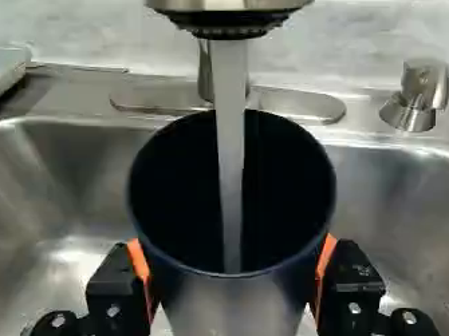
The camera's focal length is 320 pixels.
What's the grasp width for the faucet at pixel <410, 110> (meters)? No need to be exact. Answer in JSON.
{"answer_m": 0.04}
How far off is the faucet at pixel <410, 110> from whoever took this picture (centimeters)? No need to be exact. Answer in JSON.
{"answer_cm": 32}
